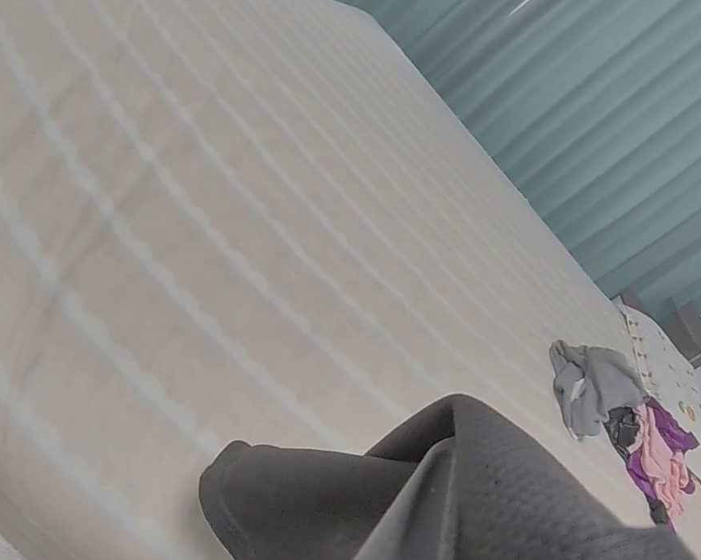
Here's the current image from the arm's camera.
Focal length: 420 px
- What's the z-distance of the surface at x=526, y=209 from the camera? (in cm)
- about 130.4 centimeters
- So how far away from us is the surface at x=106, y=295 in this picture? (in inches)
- about 12.4 inches
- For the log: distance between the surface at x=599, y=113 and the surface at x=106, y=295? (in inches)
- about 69.1 inches
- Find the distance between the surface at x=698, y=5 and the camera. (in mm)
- about 1021 millimeters
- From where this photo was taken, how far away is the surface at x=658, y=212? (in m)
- about 1.472 meters
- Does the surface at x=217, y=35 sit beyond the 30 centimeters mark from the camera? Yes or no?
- yes
